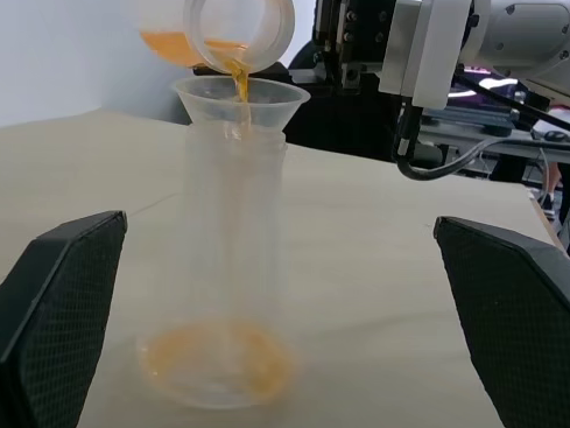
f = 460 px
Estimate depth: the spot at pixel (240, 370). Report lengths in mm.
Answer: 252 millimetres
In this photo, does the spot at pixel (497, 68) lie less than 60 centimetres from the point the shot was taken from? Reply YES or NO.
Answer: YES
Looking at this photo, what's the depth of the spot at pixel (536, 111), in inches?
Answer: 12.7 inches
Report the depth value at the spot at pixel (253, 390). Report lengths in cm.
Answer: 24.4 centimetres
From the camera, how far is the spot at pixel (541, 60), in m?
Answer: 0.265 metres
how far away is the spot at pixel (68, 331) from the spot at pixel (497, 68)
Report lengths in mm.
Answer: 268 millimetres
